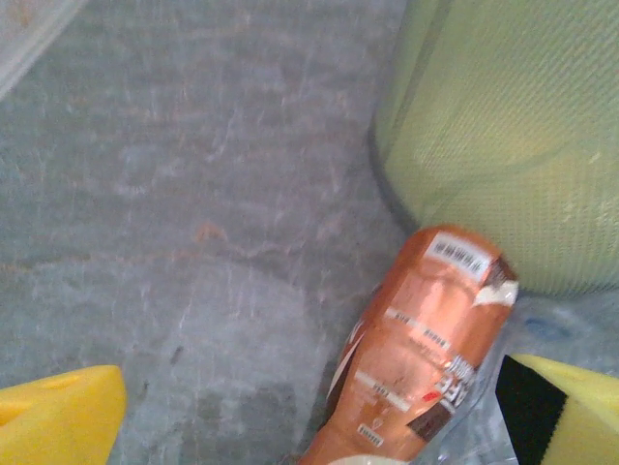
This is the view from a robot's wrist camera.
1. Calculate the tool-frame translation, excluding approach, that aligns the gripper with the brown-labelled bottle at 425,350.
right: 2.0 inches and down: 1.8 inches
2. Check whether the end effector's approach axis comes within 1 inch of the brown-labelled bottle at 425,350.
no
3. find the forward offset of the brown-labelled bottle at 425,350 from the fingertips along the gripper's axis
2.3 inches
